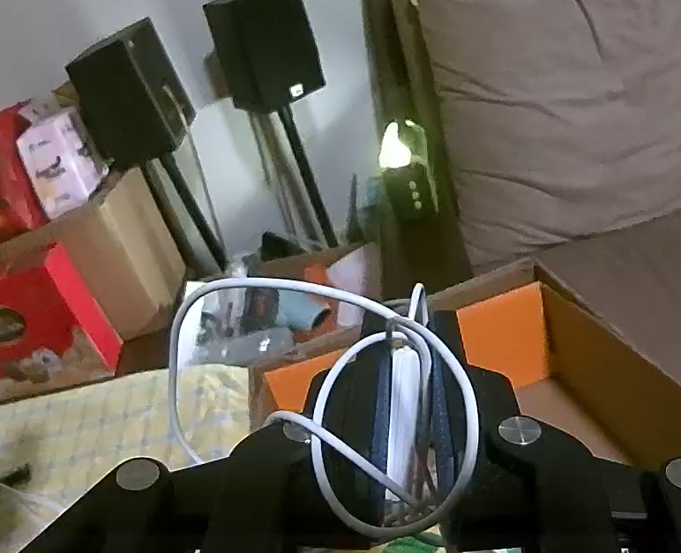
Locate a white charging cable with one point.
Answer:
(262, 364)

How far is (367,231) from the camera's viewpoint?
3.221ft

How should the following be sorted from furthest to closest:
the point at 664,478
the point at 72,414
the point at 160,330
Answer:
the point at 160,330
the point at 72,414
the point at 664,478

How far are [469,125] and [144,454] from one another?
2.174 ft

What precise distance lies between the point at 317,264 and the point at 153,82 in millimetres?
418

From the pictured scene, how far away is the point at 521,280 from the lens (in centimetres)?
43.3

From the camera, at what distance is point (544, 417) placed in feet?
1.34

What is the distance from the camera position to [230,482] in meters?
0.08

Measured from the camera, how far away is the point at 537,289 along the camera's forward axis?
417 mm

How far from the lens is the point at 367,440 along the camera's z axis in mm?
83

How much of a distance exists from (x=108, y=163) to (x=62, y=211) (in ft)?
0.51

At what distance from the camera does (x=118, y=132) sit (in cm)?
86.9

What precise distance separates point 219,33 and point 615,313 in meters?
0.81

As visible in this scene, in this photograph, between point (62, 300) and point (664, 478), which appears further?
point (62, 300)

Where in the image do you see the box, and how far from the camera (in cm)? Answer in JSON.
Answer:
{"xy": [632, 373], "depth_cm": 31.8}

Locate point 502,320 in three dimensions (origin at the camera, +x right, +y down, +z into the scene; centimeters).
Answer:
(12.8, 3.8, 42.2)

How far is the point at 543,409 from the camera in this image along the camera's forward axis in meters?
0.41

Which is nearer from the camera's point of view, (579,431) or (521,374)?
(579,431)

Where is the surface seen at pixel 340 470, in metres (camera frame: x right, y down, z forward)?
(-0.001, 0.030, 0.080)
